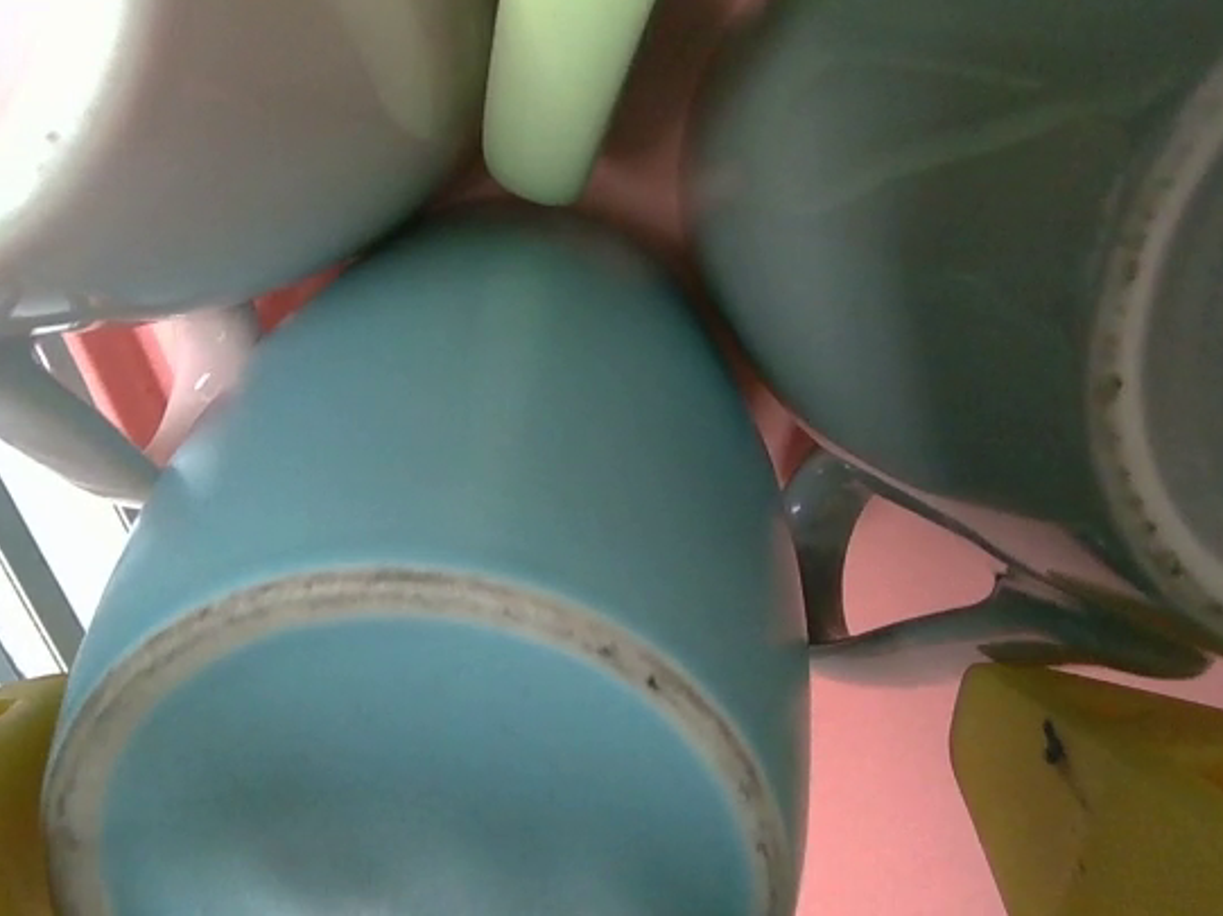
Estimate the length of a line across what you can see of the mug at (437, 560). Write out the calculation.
Physical size: about 6.1 cm
Endpoints: (120, 560), (792, 560)
Size in pixels = 792 - 120 = 672 px
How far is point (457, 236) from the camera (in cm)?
10.5
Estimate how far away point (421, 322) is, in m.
0.086
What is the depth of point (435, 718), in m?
0.061
